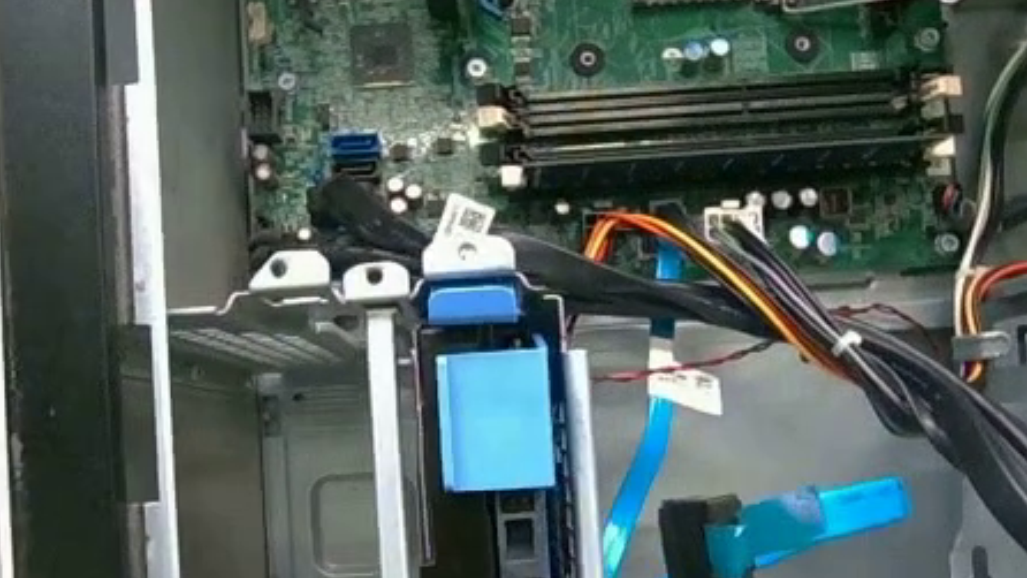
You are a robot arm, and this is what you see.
1. Estimate the distance between the camera and the motherboard.
About 12.5 inches.
2. Depth to the blue block at (496, 438), please.
About 6.8 inches.
3. 2 inches wide hole, the blue block at (496, 438) pass or not
Yes.
